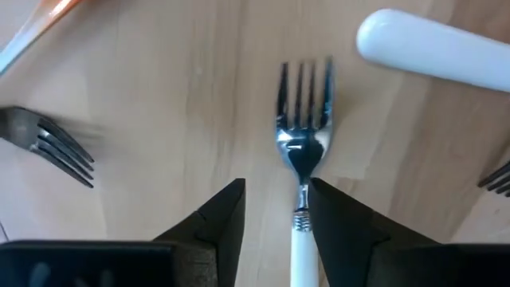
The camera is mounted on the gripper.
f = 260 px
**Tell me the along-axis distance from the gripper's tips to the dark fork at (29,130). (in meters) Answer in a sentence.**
The forward distance from the fingertips along the gripper's axis to the dark fork at (29,130) is 0.020 metres.

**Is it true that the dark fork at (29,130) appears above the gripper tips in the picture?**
Yes.

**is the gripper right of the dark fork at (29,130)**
yes

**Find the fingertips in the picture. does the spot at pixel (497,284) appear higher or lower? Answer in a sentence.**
In the picture, the spot at pixel (497,284) appears lower than the fingertips.

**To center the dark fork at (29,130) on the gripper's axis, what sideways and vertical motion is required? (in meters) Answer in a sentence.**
The in-plane displacement from the gripper axis to the dark fork at (29,130) amounts to 0.119 metres left and 0.021 metres up.

